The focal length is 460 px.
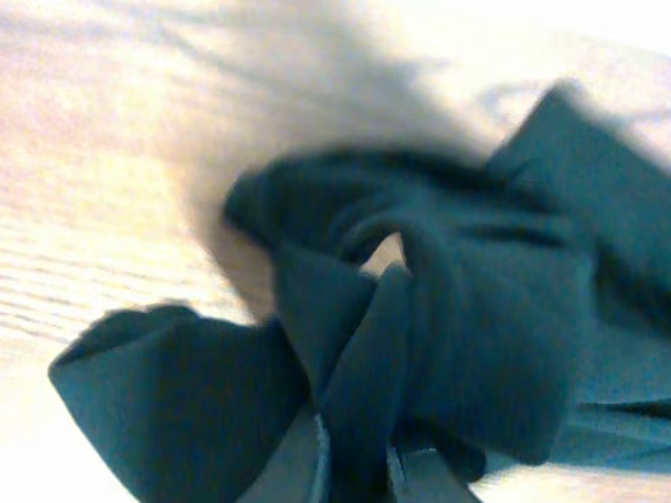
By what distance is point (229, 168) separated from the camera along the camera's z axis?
35.8 centimetres

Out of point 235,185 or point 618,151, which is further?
point 618,151

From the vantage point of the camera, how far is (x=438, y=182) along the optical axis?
370mm

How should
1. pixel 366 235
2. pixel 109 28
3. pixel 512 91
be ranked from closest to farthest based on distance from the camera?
1. pixel 366 235
2. pixel 109 28
3. pixel 512 91

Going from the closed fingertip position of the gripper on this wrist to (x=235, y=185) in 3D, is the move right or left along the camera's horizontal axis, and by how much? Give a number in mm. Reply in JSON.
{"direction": "left", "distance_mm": 80}

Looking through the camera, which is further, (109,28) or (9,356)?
(109,28)

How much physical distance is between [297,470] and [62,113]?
379mm

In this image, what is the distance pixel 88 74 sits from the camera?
0.360 meters

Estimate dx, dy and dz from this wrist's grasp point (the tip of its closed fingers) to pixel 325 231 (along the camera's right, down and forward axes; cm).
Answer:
(-1.0, -4.8, 23.3)

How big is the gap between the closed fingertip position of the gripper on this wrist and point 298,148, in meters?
0.297

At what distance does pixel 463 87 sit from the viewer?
0.391 m

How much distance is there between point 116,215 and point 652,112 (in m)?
0.473

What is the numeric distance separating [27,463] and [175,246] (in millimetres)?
172

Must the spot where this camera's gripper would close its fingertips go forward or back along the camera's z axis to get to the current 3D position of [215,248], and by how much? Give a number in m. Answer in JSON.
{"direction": "forward", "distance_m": 0.251}

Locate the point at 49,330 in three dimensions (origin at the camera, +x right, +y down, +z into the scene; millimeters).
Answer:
(-200, 55, 325)

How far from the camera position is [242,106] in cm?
36.8

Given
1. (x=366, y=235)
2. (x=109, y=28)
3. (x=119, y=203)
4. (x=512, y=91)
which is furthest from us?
(x=512, y=91)

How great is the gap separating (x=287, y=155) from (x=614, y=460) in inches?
13.78

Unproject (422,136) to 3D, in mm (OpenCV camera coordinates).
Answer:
(74, -97, 379)

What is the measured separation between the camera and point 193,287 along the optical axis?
34.0 cm

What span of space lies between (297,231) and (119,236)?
0.432 feet

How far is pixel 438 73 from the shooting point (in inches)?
15.37

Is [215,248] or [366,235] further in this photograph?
[215,248]

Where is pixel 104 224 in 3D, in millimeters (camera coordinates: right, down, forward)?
(-170, -20, 341)

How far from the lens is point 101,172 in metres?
0.347

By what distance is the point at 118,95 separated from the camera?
35.9 centimetres

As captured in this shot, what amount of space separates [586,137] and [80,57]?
1.399 feet
